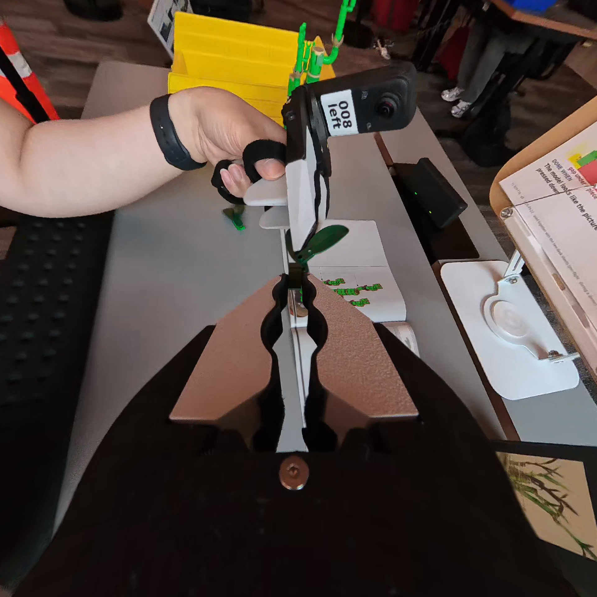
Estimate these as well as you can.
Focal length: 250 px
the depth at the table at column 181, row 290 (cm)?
33.8
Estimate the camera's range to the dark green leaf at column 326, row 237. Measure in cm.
17.3
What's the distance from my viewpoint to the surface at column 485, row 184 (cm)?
187.0
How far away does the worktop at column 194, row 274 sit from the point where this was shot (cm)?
35.1
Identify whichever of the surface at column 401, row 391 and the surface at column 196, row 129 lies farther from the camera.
surface at column 196, row 129
